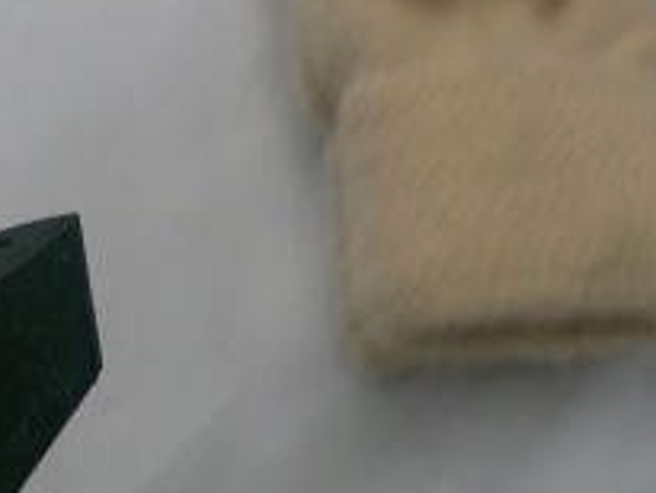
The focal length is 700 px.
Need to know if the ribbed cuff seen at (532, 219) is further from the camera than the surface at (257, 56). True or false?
False
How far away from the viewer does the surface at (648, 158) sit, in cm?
12.5 cm
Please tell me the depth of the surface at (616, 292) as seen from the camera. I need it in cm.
11.7 cm
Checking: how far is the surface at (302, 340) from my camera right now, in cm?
15.0 cm
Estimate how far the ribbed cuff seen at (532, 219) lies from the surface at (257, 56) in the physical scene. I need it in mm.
96 mm
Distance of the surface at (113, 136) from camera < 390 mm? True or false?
True
